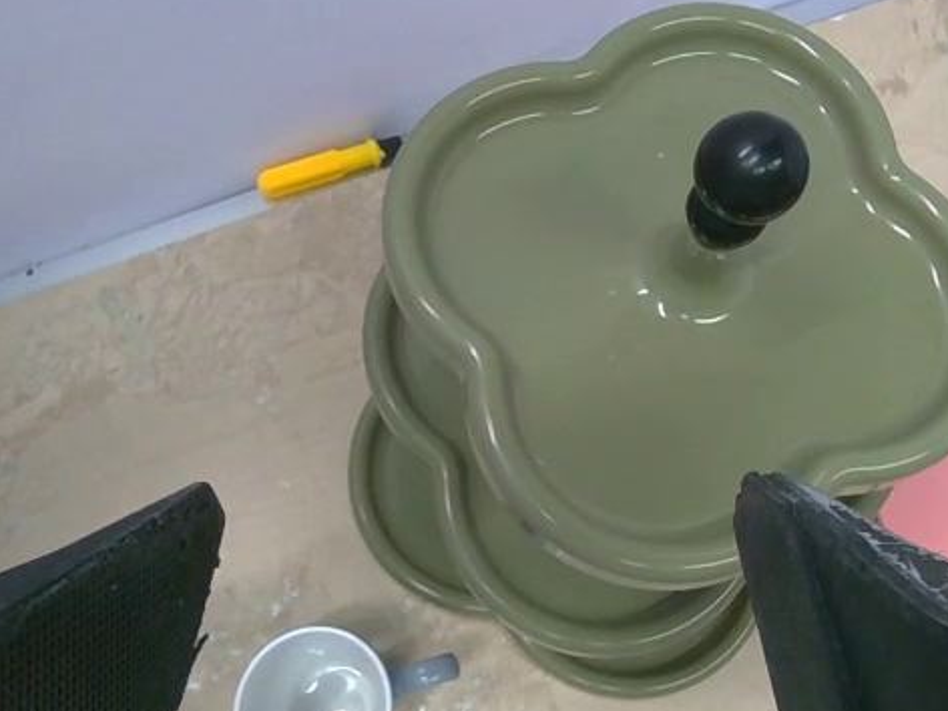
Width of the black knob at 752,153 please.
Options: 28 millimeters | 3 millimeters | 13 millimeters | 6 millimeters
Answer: 28 millimeters
